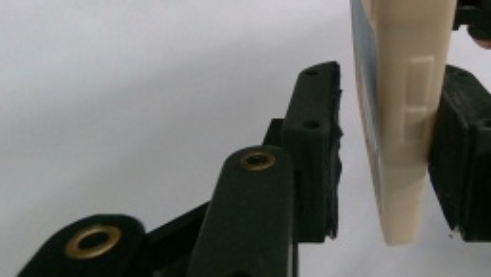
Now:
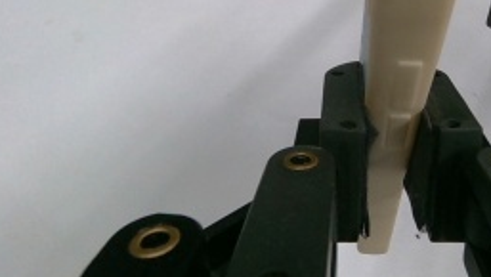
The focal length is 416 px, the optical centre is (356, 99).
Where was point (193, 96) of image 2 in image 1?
[102, 97]
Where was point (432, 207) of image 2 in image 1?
on the gripper
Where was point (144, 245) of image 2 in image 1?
on the gripper
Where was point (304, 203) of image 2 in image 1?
on the gripper
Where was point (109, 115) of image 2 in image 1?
out of view
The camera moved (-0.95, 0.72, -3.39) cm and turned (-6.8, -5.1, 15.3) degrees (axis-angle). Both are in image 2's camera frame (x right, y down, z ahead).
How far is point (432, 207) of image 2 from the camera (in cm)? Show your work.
Match in image 1: it moves with the camera, so can't triangulate
Estimated depth ≈ 8.6 cm
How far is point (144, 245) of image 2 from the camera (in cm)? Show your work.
Match in image 1: it moves with the camera, so can't triangulate
Estimated depth ≈ 5.8 cm
